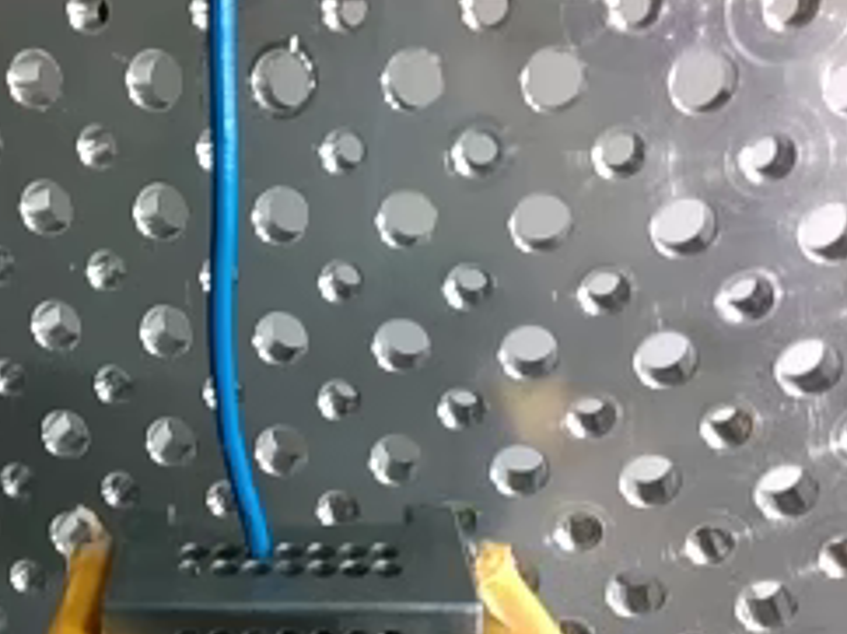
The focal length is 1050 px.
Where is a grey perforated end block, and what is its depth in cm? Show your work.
Location: (334, 618)
Edges: (106, 598), (477, 598)
Span in the image = 477 - 106 = 371 px
Actual span ≈ 4.0 cm
Depth = focal length × actual span / span in the image = 1050 × 4.0 / 371 = 11.3 cm
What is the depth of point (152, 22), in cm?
16.1
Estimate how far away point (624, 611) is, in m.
0.177
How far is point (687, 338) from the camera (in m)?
0.159
